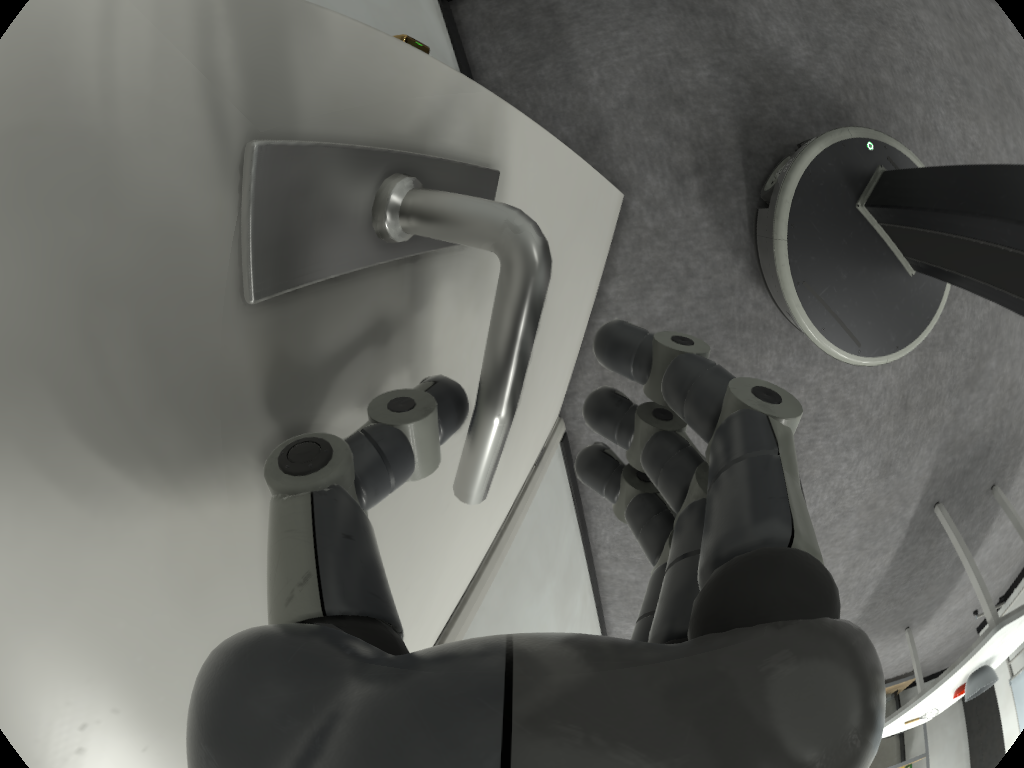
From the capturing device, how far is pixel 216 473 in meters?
0.083

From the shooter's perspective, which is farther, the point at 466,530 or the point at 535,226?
the point at 466,530

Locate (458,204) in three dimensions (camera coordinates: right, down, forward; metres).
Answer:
(-0.016, -0.054, 0.103)

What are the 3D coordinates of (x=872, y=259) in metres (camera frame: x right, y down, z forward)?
(0.841, -0.290, 0.540)

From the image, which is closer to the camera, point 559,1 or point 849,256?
point 849,256

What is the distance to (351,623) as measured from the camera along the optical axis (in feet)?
0.184

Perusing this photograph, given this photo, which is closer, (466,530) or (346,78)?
(346,78)

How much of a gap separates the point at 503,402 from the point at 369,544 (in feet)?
0.206

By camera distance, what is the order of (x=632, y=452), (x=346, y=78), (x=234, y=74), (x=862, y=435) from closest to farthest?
(x=234, y=74), (x=346, y=78), (x=632, y=452), (x=862, y=435)

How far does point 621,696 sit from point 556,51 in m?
1.286

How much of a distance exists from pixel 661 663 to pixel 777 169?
115.9 centimetres

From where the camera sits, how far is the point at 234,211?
0.065 meters

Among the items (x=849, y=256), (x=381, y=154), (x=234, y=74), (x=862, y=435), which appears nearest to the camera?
(x=234, y=74)

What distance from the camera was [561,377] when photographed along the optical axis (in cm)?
93.9

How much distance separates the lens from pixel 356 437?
0.109 meters

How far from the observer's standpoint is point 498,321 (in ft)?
0.369

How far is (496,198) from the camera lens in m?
0.202

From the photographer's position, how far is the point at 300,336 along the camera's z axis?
0.341 ft

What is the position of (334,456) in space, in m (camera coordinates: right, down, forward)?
(-0.052, 0.021, 0.098)

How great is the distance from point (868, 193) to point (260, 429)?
41.33 inches

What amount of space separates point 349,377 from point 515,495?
0.833m

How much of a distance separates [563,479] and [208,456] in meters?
1.303

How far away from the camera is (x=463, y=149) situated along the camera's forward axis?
147mm
